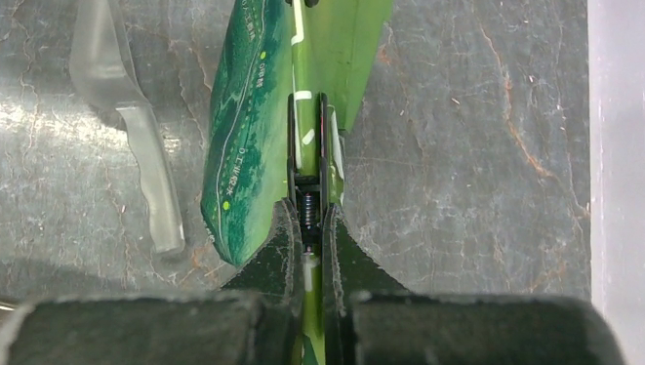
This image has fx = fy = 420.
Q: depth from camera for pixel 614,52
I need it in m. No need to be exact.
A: The depth is 0.49 m.
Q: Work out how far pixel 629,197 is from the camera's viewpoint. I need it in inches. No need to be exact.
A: 17 in from the camera.
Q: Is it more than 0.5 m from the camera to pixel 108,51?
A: No.
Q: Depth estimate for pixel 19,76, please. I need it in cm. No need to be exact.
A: I'd say 32 cm.
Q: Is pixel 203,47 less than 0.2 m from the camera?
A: No.
